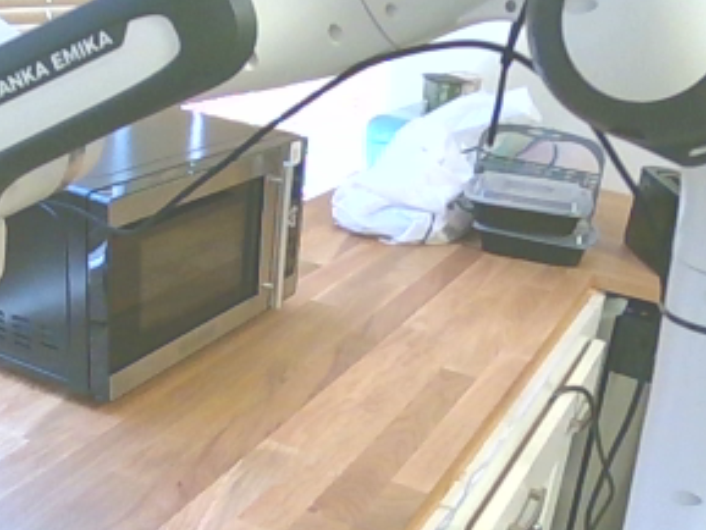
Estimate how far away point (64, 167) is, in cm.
60.3
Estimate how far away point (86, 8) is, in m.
0.473
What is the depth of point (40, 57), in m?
0.481
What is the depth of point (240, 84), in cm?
49.9
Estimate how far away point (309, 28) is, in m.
0.486
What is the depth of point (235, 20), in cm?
46.9
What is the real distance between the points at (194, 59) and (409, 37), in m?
0.112
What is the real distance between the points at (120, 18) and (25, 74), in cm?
5.8
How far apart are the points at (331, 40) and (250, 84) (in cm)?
4.7
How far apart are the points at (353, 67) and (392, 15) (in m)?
0.048
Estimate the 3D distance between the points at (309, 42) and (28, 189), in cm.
19.7
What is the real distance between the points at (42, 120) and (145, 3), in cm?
8.1
